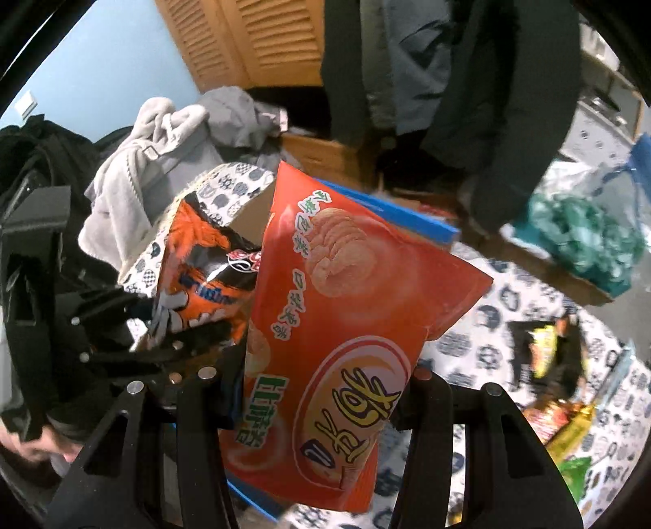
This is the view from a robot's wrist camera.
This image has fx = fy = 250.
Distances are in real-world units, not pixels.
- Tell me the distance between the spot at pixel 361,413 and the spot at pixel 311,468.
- approx. 3.3 cm
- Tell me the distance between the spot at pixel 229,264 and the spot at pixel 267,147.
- approx. 80.5 cm
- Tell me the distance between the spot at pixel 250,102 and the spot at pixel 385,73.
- approx. 47.8 cm
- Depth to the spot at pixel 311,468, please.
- approx. 7.1 cm
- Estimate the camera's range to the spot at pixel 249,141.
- approx. 70.7 cm
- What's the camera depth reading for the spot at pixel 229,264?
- approx. 14.4 cm
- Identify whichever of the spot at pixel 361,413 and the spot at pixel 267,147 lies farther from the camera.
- the spot at pixel 267,147
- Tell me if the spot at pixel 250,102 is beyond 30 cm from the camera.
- yes
